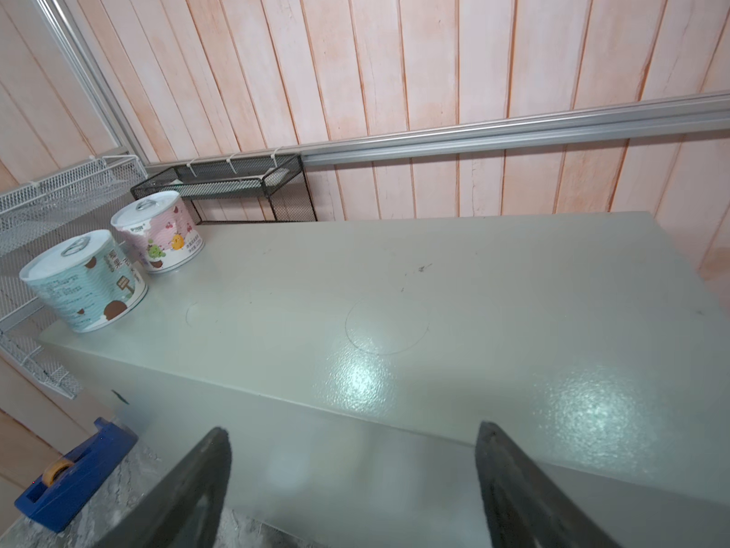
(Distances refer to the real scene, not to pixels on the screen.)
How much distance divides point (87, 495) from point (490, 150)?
2.753 ft

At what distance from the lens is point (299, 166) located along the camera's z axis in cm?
52.1

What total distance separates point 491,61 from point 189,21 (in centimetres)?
49.5

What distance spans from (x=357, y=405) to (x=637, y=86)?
472mm

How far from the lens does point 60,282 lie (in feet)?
0.806

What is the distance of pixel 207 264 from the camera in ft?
1.081

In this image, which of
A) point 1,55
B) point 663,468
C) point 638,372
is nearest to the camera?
point 663,468

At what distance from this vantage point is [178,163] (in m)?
0.631

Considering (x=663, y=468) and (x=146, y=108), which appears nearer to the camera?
(x=663, y=468)

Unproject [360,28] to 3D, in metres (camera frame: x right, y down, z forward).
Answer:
(-0.008, -0.330, 0.433)

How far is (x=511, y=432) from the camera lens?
15.0cm

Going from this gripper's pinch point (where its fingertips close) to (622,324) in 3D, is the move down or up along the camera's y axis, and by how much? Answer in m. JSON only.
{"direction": "up", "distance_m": 0.022}

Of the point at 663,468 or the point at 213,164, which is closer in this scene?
the point at 663,468

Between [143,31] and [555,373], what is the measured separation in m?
0.777

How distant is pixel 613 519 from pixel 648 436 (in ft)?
0.132

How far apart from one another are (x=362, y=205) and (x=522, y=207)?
0.272 meters

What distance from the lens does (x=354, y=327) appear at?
0.721 feet

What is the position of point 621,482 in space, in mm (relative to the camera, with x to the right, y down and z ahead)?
(103, 78, 131)

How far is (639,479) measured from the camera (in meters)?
0.130

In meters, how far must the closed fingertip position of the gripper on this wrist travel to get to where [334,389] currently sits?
0.091

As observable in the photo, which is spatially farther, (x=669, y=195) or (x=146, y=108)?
(x=146, y=108)

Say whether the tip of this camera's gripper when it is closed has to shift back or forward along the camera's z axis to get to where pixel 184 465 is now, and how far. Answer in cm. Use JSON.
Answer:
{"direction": "back", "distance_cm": 2.0}

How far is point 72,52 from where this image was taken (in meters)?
0.559

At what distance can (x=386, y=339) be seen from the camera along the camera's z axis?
0.676 feet

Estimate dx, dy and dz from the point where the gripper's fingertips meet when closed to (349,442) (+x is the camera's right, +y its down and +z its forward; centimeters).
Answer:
(-0.3, 4.7, 9.2)

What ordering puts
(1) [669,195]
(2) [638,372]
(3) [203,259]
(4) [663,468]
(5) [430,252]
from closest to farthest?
(4) [663,468]
(2) [638,372]
(5) [430,252]
(3) [203,259]
(1) [669,195]

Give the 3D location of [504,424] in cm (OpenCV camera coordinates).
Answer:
(6.7, 6.8, 15.3)
